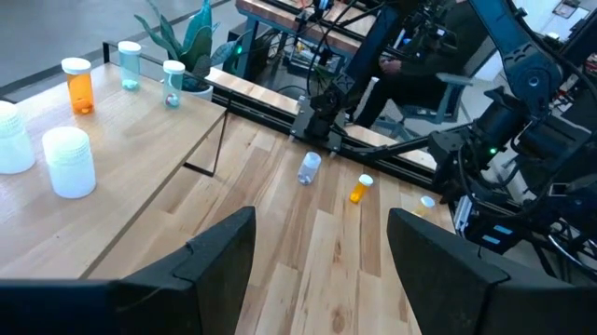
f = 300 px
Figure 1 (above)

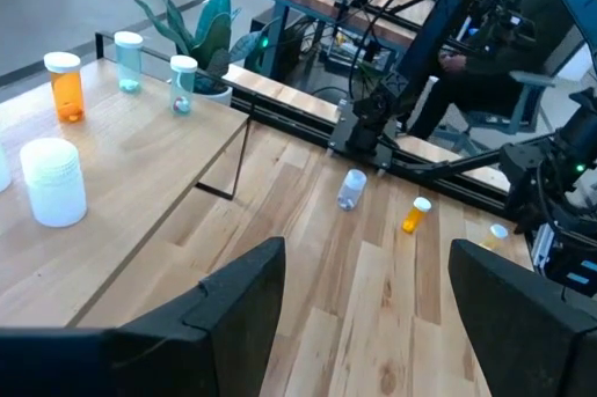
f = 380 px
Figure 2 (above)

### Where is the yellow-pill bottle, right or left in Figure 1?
left

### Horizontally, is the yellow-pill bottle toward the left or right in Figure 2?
left

